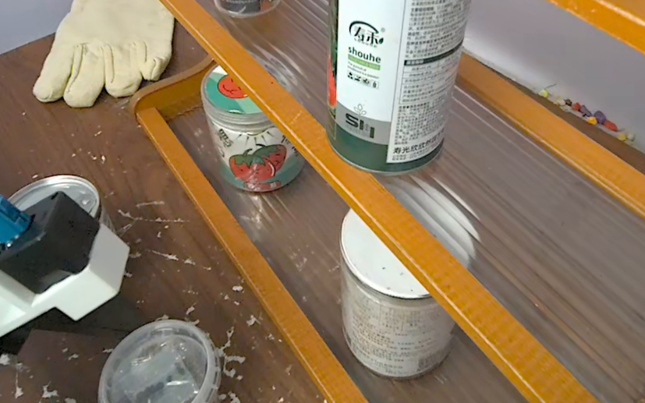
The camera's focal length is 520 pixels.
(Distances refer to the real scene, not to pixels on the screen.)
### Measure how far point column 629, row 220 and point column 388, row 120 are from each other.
approx. 0.143 m

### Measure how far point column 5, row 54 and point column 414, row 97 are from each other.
approx. 0.600 m

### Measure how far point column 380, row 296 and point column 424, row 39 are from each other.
approx. 0.141 m

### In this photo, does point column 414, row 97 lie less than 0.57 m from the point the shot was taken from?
yes

